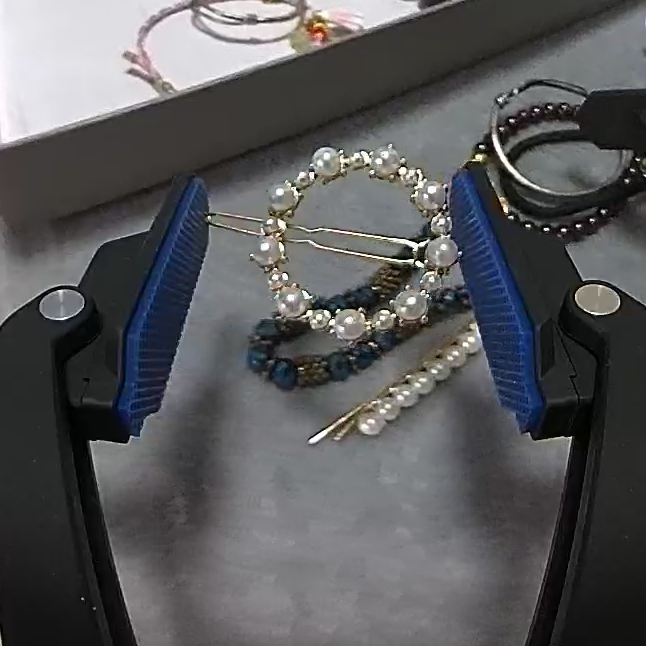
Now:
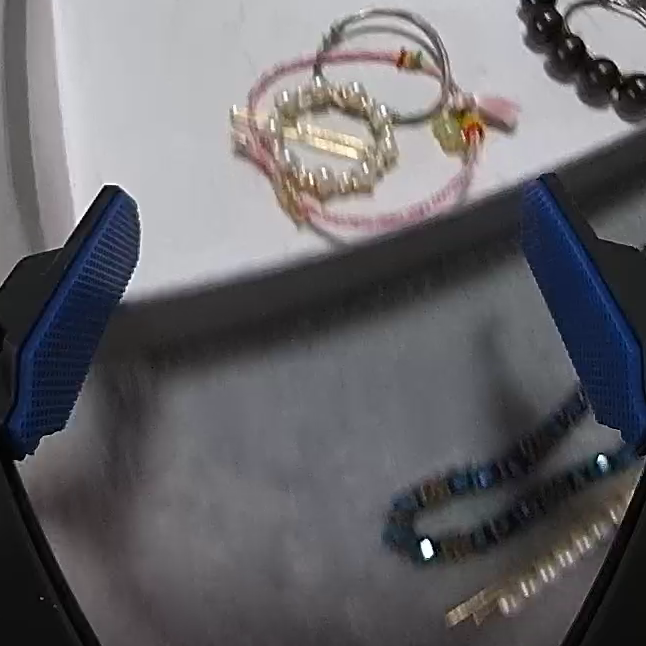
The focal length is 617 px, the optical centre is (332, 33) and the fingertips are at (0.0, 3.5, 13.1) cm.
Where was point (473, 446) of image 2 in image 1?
[327, 285]
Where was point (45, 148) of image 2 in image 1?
out of view
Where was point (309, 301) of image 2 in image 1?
[179, 172]
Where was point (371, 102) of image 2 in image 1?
[238, 27]
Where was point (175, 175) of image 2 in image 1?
[77, 90]
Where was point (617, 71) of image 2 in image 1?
out of view
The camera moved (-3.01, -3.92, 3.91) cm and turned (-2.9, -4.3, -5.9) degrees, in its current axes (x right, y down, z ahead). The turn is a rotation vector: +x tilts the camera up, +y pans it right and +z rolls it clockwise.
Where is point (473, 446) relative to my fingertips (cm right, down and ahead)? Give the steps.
Same point in image 1: (327, 285)
Lens distortion: too large to triangulate
Estimated depth: about 11.9 cm
Right of the camera: about 3.3 cm
Down from the camera: about 9.8 cm
Offset = (right, down, depth) - fingertips = (3.3, 9.8, 11.9) - (0.0, 3.5, 13.1) = (3.3, 6.3, -1.2) cm
Between the fingers? no
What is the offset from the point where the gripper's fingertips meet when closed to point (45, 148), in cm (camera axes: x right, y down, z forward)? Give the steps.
Same point in image 1: out of view, so can't triangulate
Estimated depth: about 15.5 cm
Right of the camera: about -7.9 cm
Down from the camera: about 3.2 cm
Offset = (right, down, depth) - fingertips = (-7.9, 3.2, 15.5) - (0.0, 3.5, 13.1) = (-7.9, -0.3, 2.4) cm
Between the fingers? no
